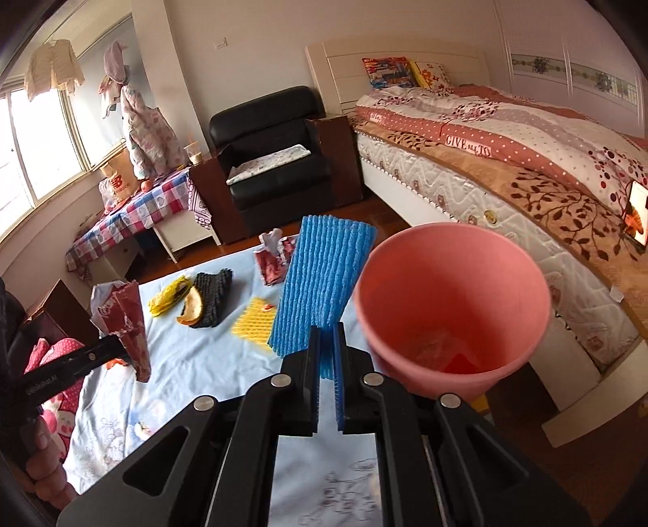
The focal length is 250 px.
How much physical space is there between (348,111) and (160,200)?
144.2 centimetres

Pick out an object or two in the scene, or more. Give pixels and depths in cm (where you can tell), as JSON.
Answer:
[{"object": "yellow foam net", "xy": [253, 320]}, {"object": "blue foam net sleeve", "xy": [324, 284]}, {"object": "pink bin", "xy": [450, 308], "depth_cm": 36.6}, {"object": "red crumpled wrapper", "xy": [276, 260], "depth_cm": 35.0}, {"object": "bed", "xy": [527, 154]}]

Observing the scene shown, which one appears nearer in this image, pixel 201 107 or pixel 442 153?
pixel 442 153

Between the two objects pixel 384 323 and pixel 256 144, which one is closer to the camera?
pixel 384 323

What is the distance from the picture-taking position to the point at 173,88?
1.23 metres

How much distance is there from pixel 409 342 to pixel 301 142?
61.65 inches

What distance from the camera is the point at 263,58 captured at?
4.437 feet

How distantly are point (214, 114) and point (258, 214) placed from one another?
101.3 cm

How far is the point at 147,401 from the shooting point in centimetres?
23.5

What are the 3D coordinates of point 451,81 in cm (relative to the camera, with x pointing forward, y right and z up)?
(148.3, 108.2, 158.5)

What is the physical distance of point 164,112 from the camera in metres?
1.32

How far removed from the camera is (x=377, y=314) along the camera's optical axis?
0.29 metres

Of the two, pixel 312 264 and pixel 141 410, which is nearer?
pixel 312 264

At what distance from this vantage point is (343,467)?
158mm

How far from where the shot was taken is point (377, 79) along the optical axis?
142.3 cm

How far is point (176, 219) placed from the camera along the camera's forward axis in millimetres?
1326

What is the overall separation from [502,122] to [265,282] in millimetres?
728

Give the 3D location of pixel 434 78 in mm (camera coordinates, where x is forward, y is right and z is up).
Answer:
(1411, 868, 1494)
